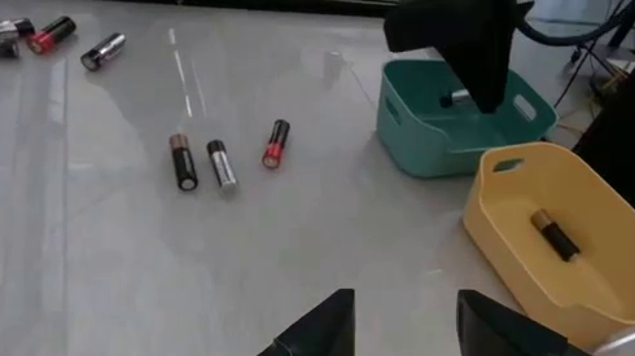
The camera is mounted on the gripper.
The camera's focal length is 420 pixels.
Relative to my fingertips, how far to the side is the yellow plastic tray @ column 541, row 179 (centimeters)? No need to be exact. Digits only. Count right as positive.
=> +14
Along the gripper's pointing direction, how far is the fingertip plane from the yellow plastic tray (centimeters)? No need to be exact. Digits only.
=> 26
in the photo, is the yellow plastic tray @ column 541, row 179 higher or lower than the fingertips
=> higher
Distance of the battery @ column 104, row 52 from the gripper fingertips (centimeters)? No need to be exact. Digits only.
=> 40
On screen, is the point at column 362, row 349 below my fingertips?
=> yes
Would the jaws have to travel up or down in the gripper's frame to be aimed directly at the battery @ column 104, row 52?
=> up
